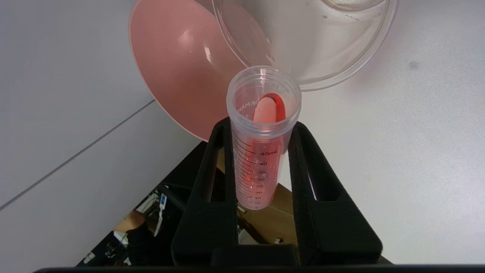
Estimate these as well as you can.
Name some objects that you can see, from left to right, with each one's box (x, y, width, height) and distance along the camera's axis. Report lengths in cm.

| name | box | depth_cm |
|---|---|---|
| pink bowl | [129, 0, 116, 141] | 27.3 |
| clear glass bowl | [213, 0, 184, 91] | 21.4 |

